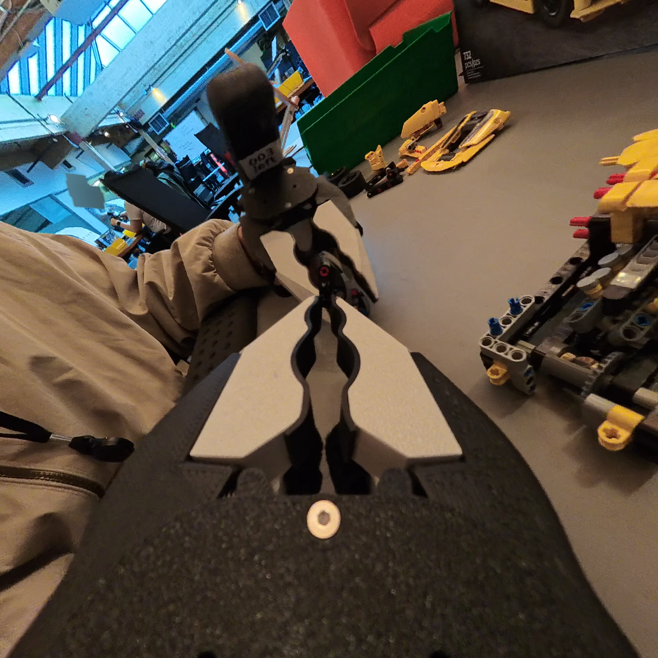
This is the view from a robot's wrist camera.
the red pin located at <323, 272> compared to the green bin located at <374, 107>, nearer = The red pin
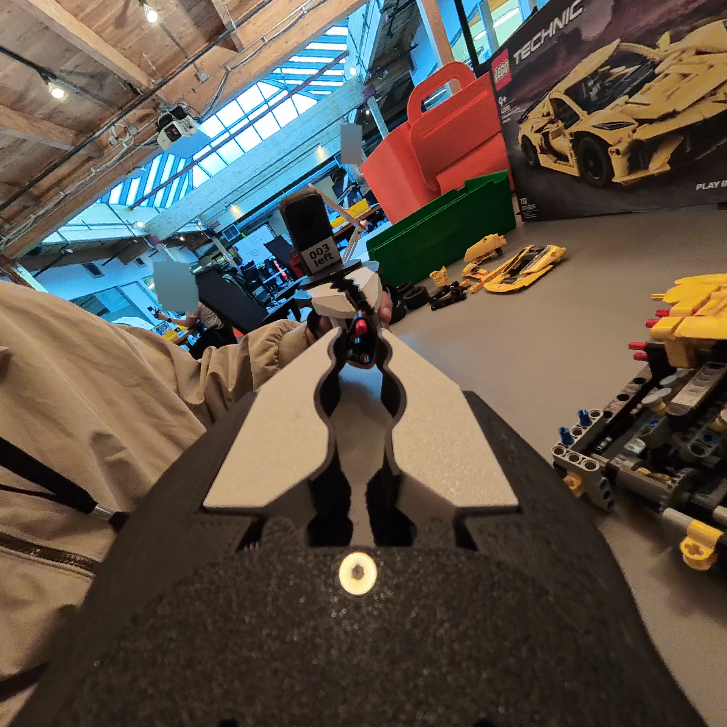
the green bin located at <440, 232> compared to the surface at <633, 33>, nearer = The surface at <633, 33>
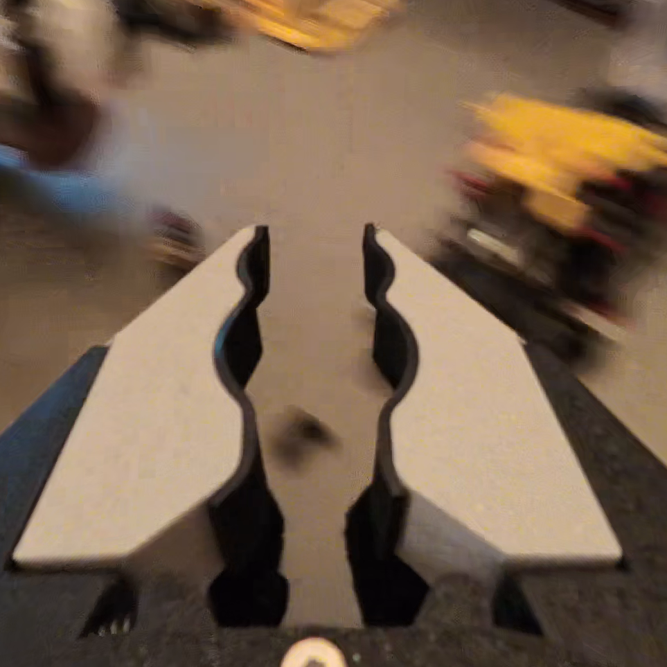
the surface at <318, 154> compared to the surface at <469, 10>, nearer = The surface at <318, 154>
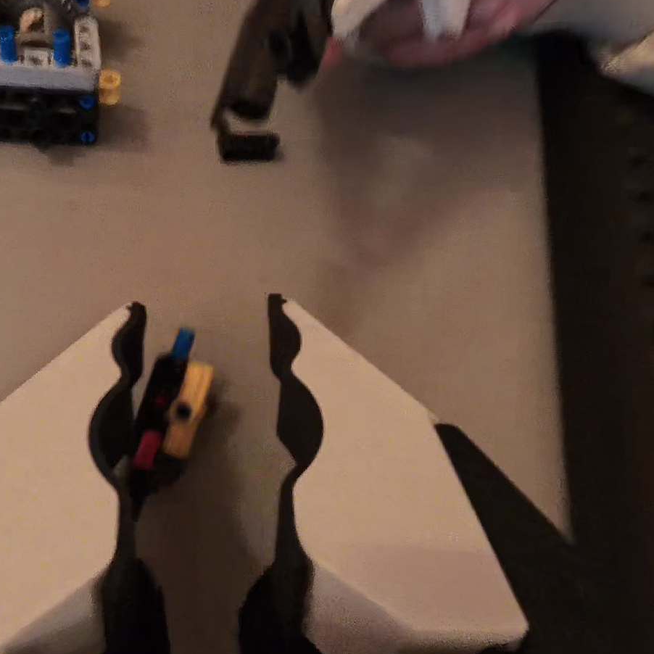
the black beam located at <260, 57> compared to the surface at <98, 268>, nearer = The black beam located at <260, 57>
